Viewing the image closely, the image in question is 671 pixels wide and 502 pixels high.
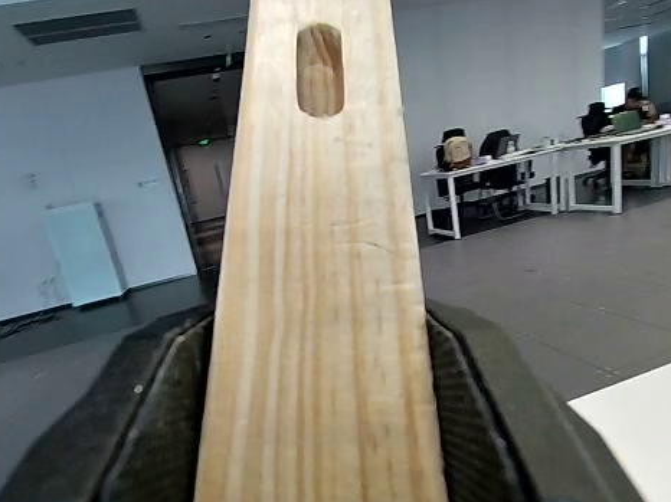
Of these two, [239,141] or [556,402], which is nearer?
[556,402]

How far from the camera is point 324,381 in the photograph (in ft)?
0.235

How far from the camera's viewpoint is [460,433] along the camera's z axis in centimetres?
6.2

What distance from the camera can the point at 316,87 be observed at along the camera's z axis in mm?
109

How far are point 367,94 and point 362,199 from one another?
2.7cm

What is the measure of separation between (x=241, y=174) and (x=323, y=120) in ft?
0.071

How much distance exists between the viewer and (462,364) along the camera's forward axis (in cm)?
6.4

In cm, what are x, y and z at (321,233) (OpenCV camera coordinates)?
(-0.3, -0.3, 8.5)

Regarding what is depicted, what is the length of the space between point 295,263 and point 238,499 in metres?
0.041

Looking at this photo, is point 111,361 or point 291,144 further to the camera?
point 291,144

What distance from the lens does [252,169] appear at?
3.64 inches

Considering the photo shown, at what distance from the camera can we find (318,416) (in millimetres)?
69

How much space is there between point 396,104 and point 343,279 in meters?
0.043

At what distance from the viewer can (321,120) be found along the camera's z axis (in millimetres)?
98

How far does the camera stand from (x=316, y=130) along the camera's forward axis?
9.7cm

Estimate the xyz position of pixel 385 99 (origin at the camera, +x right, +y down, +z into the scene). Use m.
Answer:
(0.011, -0.033, 0.100)

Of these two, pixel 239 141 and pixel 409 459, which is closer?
pixel 409 459

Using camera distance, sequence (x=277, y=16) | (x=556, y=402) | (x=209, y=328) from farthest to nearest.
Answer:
(x=277, y=16)
(x=209, y=328)
(x=556, y=402)

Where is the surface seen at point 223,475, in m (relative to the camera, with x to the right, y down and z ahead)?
(-0.017, 0.035, 0.064)

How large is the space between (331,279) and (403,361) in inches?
0.78

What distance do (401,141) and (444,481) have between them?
67 mm

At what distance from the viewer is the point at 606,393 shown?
52.9 centimetres

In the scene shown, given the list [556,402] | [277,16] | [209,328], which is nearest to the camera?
[556,402]
